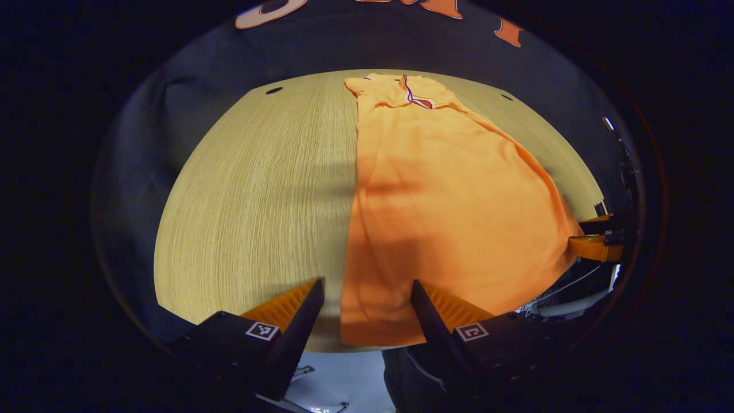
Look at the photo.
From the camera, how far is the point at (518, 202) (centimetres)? 17.4 centimetres.
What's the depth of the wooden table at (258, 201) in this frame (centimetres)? 18.7 centimetres.
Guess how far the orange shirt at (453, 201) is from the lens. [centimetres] 17.8 centimetres.
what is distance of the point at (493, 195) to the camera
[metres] 0.181 metres.
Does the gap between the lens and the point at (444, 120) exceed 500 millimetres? No.
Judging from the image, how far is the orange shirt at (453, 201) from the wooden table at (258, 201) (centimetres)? 21.8 centimetres.
